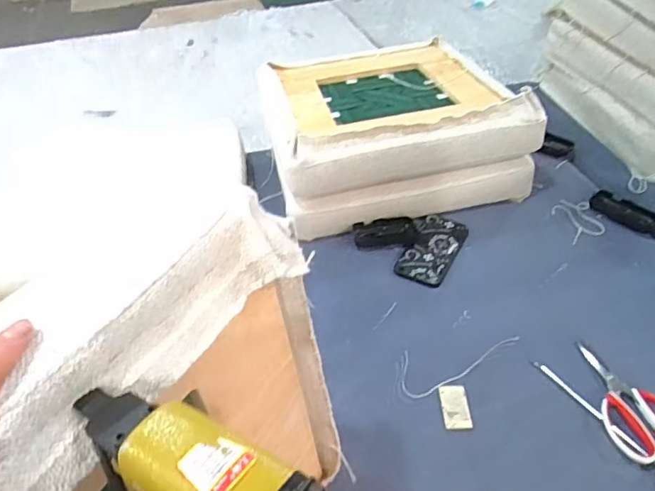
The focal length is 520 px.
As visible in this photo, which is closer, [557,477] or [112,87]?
[557,477]

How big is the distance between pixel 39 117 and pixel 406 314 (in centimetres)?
146.5

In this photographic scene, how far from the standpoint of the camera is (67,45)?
2164 mm

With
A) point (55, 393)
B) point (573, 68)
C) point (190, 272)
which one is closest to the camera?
point (55, 393)

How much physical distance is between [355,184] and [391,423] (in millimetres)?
402

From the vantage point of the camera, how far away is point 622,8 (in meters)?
1.06

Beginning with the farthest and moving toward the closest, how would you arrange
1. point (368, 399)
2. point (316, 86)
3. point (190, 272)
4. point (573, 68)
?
point (573, 68), point (316, 86), point (368, 399), point (190, 272)

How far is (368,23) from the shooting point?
7.265 ft

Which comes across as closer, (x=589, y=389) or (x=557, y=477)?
(x=557, y=477)

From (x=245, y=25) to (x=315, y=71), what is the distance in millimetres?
1306

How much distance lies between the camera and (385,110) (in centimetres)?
101.9

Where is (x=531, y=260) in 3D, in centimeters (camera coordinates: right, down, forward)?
(35.1, 2.6, 90.4)

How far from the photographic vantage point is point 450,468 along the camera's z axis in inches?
25.10

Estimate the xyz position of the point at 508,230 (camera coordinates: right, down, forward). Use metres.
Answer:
(0.331, -0.027, 0.960)

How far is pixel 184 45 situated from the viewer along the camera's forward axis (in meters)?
2.10

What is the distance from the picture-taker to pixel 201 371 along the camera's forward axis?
0.37m

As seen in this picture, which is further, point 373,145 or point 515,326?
point 373,145

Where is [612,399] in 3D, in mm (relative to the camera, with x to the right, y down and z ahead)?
(372, 202, 686)

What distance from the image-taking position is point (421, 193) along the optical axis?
3.085 ft

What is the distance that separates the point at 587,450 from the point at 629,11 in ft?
2.85

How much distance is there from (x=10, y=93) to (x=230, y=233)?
74.37 inches

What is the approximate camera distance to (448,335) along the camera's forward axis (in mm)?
800

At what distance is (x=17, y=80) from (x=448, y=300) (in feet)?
6.11
